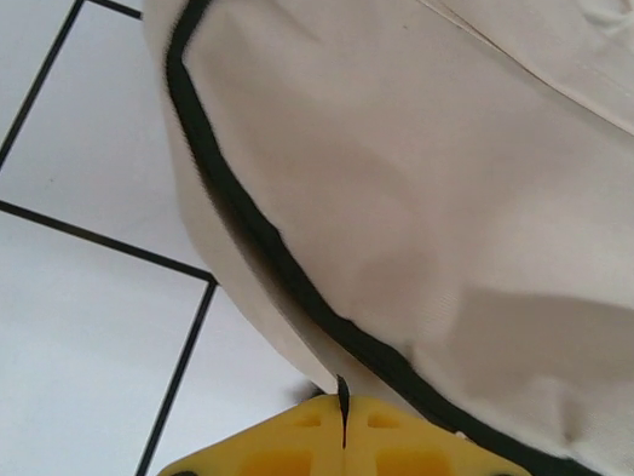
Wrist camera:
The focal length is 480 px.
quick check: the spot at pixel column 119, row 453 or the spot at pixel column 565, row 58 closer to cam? the spot at pixel column 119, row 453
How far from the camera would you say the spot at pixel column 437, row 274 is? 8.2 inches
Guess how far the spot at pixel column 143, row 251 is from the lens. 7.9 inches
